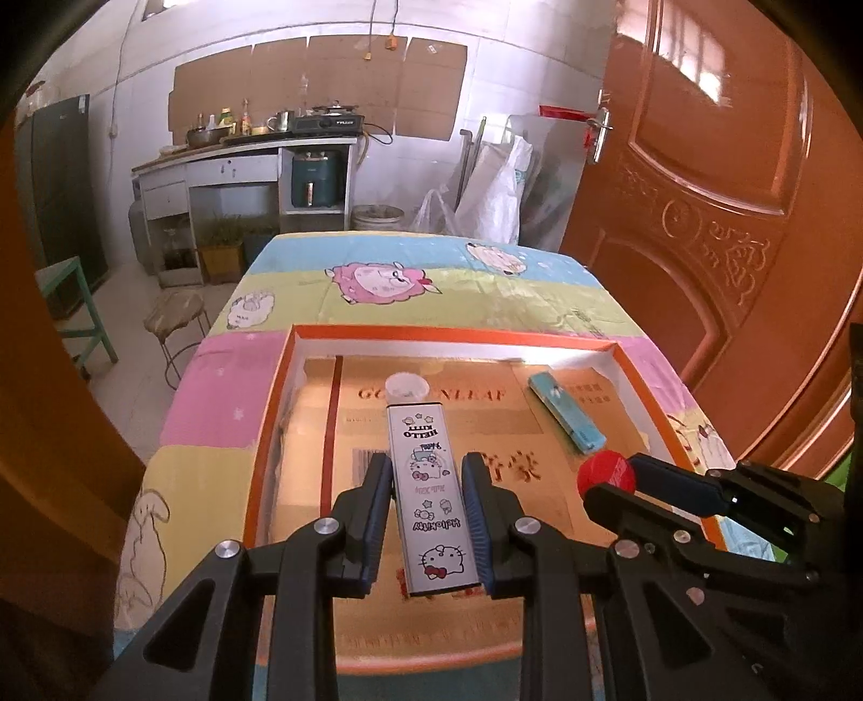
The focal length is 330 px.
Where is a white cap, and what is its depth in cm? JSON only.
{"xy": [405, 387], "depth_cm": 23.5}
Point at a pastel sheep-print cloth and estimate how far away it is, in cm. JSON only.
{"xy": [370, 276], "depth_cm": 38.1}
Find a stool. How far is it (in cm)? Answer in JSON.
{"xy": [175, 308], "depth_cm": 88.3}
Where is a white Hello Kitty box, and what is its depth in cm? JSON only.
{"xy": [432, 524], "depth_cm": 10.8}
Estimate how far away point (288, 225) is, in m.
1.427
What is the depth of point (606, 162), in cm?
68.6
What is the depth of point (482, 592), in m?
0.150
